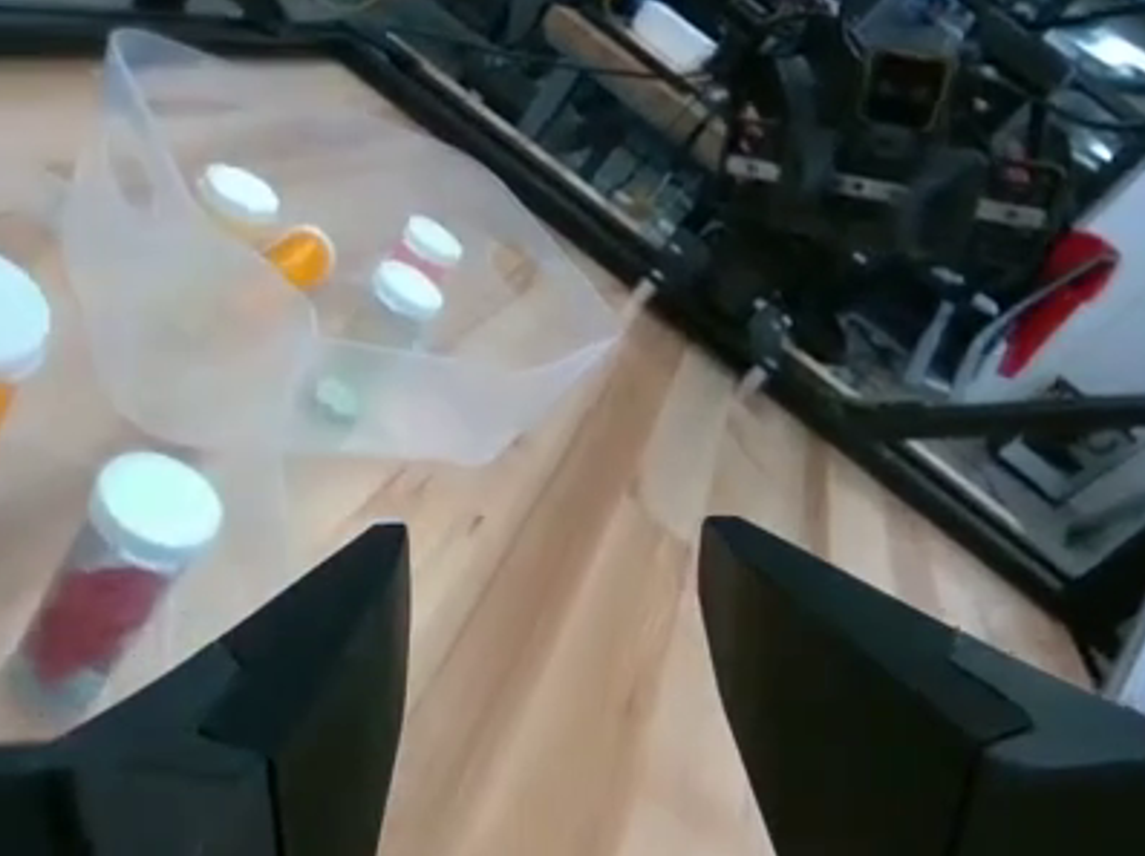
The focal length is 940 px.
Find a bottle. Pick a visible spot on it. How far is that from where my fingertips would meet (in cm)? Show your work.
Where the fingertips would meet: at (551, 562), depth ≈ 11.0 cm
Bottle: at (145, 537), depth ≈ 18.5 cm
Forward = object depth − fingertip depth = 18.5 − 11.0 = 7.5 cm
Right of the fingertips ≈ -7.4 cm
Down from the fingertips ≈ 0.9 cm
Distance = √(forward² + right² + down²) = √(7.5² + (-7.4)² + 0.9²) = 10.6 cm
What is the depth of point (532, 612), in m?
0.353
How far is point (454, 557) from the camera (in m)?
0.350
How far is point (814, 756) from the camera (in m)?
0.077
